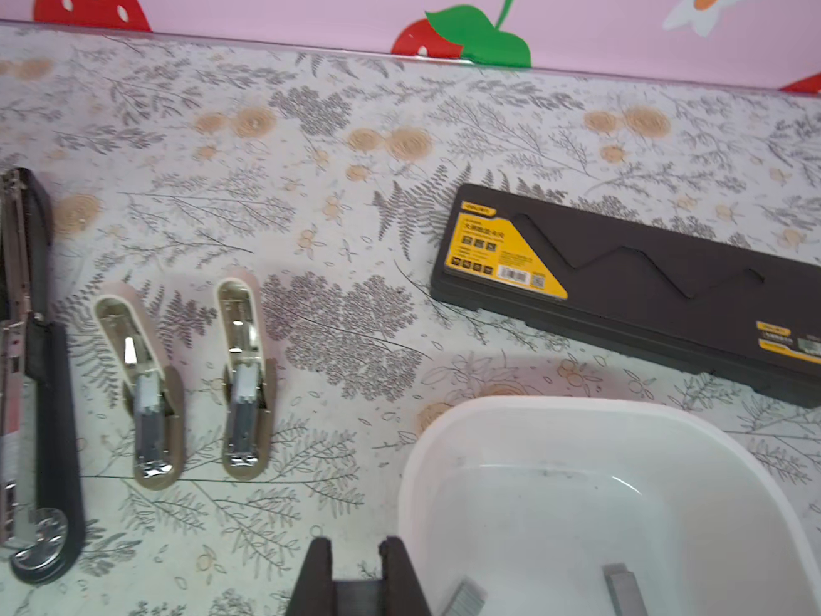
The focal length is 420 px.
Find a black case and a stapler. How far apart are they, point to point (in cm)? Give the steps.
Black case: pixel (694, 304), depth ≈ 26.6 cm
Stapler: pixel (34, 494), depth ≈ 22.4 cm
Offset across the image ≈ 39.6 cm
Depth offset = 26.6 - 22.4 = 4.2 cm
Total distance = sqrt(offset across the image^2 + depth offset^2) = sqrt(39.6^2 + 4.2^2) = 39.8 cm
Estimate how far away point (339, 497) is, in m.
0.243
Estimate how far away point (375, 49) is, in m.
0.472
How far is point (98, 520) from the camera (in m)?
0.241
